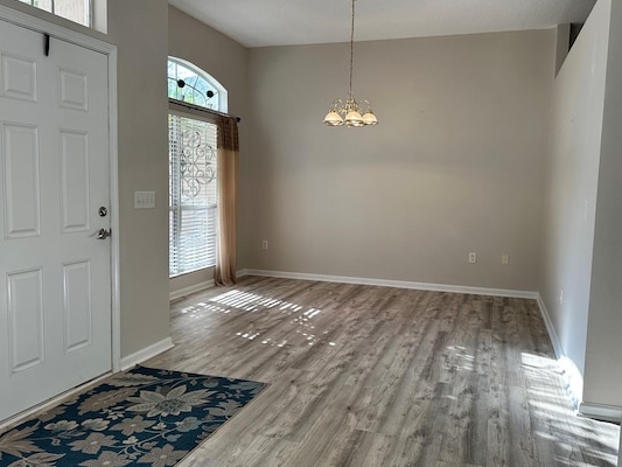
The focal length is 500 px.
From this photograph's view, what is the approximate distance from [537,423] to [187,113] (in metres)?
4.56

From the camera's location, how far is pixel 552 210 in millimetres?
4893

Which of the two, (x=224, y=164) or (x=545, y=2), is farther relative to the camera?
(x=224, y=164)

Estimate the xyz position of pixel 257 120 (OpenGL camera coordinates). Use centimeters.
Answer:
(-74, 155, -691)

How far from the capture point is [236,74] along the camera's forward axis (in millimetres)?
6592

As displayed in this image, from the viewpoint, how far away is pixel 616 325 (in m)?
2.78

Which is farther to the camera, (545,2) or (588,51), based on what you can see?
(545,2)

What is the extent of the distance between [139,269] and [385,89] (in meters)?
4.02

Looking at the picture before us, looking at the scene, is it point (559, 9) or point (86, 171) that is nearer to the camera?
point (86, 171)

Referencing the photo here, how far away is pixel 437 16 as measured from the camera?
208 inches

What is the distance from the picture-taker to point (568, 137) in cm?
400

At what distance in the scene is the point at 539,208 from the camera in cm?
576

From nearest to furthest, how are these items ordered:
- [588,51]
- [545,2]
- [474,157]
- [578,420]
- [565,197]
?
[578,420] < [588,51] < [565,197] < [545,2] < [474,157]

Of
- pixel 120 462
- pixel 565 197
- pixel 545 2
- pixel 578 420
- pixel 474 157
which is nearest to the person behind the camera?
pixel 120 462

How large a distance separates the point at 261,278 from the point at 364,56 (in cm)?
321

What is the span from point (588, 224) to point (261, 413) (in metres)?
2.23

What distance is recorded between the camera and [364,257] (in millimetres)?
6572

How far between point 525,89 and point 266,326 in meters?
3.99

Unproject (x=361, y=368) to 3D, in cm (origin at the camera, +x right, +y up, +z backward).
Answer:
(36, -96, -354)

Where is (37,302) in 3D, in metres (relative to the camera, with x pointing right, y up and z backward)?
(-1.53, -0.39, -2.84)

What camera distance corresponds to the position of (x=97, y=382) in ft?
10.6

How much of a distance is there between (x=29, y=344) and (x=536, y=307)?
15.8 ft

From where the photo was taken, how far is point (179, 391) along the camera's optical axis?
312cm
